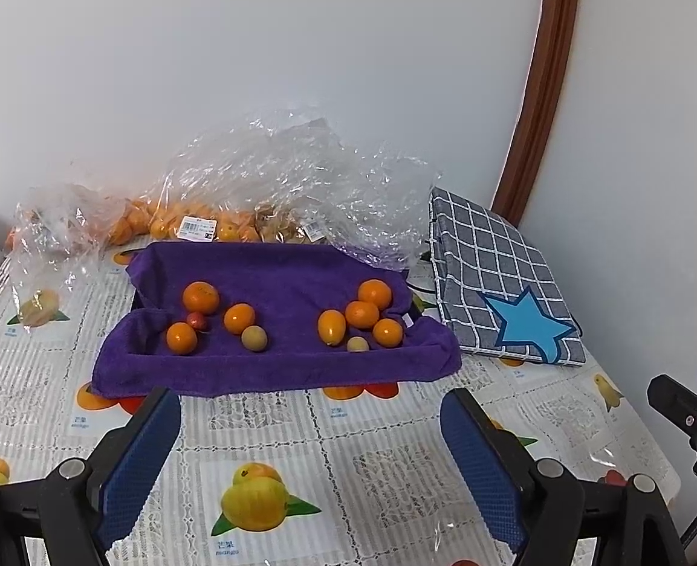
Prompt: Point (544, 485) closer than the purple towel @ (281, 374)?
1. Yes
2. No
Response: 1

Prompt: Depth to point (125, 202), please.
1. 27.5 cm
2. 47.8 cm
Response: 2

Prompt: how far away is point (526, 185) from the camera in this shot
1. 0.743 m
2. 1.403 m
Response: 1

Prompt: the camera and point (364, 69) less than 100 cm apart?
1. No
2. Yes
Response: 2

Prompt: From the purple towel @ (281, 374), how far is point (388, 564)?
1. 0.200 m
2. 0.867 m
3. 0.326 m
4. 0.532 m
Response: 1

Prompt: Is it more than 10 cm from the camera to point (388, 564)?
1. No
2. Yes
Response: 2

